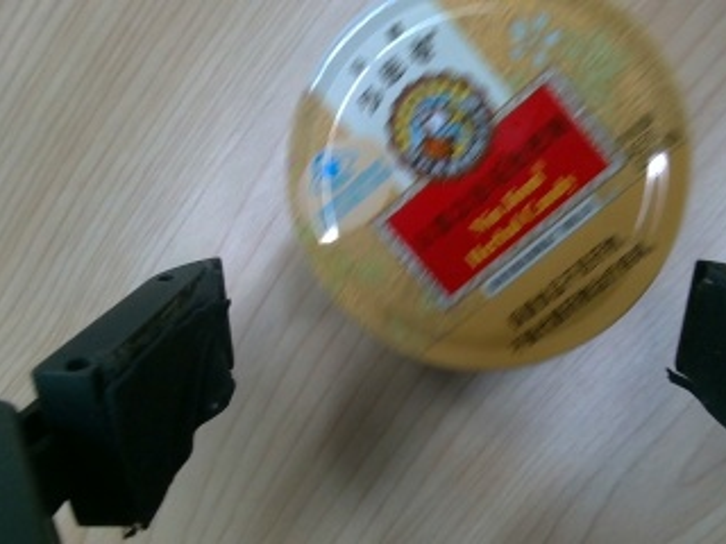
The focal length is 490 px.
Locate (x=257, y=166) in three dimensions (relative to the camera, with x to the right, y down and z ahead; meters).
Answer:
(-0.023, -0.023, 0.111)

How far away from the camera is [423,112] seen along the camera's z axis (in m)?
0.082

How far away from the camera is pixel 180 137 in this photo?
0.112 m

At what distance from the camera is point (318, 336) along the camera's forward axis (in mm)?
115

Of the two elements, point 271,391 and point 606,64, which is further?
point 271,391

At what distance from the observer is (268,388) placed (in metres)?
0.119

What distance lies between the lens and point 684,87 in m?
0.096

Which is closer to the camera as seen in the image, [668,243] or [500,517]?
[668,243]

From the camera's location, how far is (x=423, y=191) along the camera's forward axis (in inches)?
3.30

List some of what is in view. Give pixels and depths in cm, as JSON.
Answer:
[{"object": "red label", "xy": [491, 189], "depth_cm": 8.2}]

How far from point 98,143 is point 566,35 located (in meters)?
0.100

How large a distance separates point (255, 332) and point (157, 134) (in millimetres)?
49

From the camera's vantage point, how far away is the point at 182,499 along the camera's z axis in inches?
5.01

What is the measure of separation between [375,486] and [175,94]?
10.2 centimetres

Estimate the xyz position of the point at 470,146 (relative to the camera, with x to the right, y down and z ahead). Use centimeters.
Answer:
(1.8, -2.1, 8.1)

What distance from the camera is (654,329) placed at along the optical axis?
105 mm

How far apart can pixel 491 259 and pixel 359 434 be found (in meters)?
0.058
